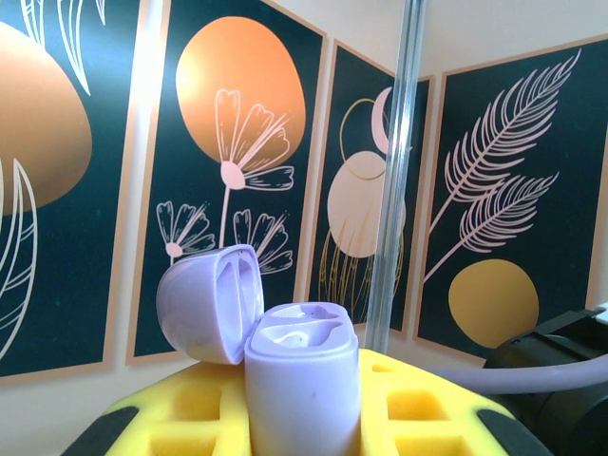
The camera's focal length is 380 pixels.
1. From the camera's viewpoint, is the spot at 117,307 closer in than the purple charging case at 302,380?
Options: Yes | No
No
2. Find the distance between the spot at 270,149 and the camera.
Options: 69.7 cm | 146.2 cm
69.7 cm
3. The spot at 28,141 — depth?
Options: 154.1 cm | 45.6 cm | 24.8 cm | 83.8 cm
45.6 cm
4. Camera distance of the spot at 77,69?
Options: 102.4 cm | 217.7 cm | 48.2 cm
48.2 cm
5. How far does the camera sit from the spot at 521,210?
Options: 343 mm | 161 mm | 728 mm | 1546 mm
728 mm
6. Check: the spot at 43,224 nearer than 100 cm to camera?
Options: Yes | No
Yes
